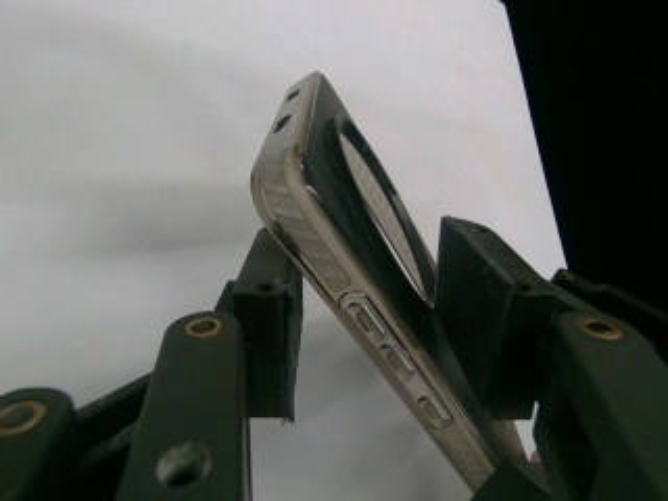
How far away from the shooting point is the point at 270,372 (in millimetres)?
82

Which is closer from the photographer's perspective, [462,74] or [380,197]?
[380,197]

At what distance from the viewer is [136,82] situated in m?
0.166

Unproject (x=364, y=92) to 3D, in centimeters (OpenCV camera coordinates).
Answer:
(1.8, -9.3, 26.8)

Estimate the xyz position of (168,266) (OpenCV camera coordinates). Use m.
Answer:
(-0.060, 0.006, 0.162)

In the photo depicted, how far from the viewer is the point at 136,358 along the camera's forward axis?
0.489 feet

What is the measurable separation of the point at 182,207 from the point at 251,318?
0.346 ft

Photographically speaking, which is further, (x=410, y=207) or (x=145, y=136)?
(x=410, y=207)

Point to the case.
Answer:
(301, 224)

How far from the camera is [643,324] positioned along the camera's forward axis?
181 mm

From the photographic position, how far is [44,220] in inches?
5.37

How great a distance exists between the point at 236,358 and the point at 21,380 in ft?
0.322

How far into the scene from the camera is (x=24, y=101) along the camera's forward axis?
138 millimetres

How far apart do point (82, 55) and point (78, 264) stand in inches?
2.86

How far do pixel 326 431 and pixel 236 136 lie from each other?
0.136 meters

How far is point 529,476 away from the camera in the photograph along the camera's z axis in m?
0.086

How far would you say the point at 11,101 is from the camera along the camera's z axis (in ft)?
0.444
